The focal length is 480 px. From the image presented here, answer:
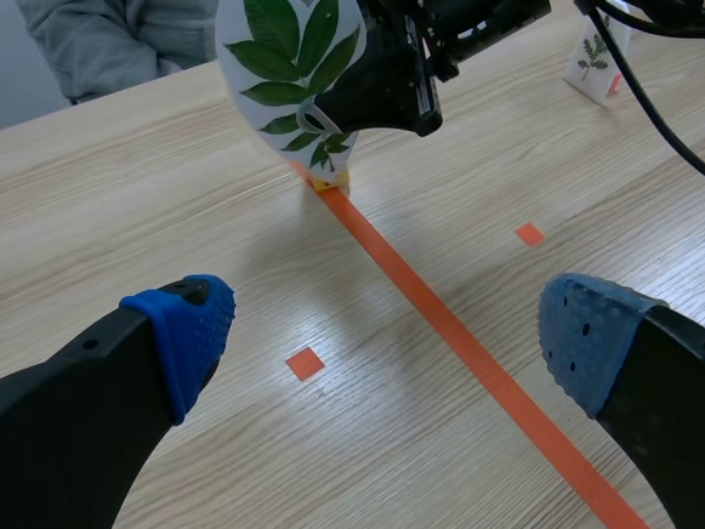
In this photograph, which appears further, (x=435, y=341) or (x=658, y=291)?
(x=658, y=291)

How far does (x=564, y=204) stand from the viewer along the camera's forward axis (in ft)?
1.40

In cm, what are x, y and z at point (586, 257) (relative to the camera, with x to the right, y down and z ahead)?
(19.1, -0.5, 38.9)

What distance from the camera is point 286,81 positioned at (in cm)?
28.7

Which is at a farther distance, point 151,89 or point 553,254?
point 151,89

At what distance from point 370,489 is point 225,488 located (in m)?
0.09

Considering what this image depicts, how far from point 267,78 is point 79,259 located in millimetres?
224

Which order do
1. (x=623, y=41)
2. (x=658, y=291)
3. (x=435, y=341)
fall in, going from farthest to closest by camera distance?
(x=623, y=41), (x=658, y=291), (x=435, y=341)

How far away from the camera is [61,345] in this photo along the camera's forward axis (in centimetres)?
33.4

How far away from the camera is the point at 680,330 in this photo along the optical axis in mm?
82

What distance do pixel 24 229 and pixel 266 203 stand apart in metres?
0.21

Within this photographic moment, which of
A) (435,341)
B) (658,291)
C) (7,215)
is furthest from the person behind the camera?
(7,215)

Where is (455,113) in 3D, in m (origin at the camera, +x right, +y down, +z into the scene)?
(0.108, -0.159, 0.505)

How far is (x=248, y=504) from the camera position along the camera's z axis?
274 millimetres

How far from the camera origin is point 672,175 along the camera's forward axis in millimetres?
450

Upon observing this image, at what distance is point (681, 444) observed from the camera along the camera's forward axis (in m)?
0.08

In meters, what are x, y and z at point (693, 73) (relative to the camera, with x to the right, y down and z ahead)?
(0.394, -0.221, 0.555)

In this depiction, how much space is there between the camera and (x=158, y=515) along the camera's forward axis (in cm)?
26.9

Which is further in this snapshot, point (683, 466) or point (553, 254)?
point (553, 254)

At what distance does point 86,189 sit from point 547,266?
407 mm

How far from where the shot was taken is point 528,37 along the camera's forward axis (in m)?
0.60

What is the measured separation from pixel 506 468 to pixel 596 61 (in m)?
0.43

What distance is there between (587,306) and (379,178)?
35.6cm
